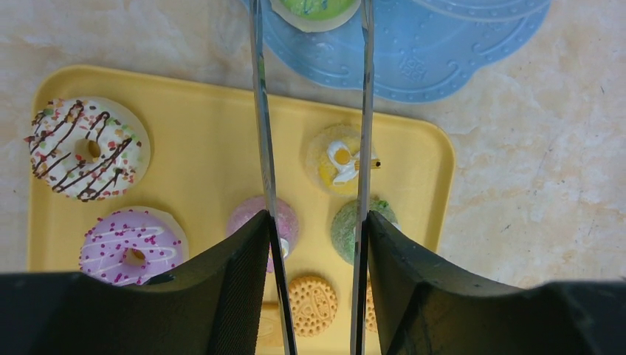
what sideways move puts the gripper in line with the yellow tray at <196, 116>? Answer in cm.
Left: 9.0 cm
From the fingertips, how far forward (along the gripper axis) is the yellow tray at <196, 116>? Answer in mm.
105 mm
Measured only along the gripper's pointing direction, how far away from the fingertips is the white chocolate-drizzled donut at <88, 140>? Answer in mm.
75 mm
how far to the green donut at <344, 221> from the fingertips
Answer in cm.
9.9 cm
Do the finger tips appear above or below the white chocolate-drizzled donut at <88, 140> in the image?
Below
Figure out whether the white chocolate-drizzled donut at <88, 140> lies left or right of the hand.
Left
